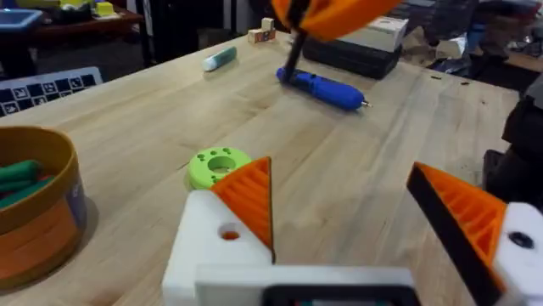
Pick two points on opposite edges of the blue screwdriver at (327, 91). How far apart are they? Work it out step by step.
True size ≈ 4.6 cm
Endpoints: (324, 101), (332, 80)
Size in pixels = √((332 - 324)² + (101 - 80)²) = 22 px
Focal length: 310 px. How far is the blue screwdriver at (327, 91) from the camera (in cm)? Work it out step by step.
Distance from the camera = focal length · true size / size in pixels = 310 · 4.6 / 22 = 64.8 cm
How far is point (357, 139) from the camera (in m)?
0.541
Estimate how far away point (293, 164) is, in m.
0.469
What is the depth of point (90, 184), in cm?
39.8
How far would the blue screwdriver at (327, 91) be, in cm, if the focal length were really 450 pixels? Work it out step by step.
Distance from the camera = focal length · true size / size in pixels = 450 · 4.6 / 22 = 94.1 cm
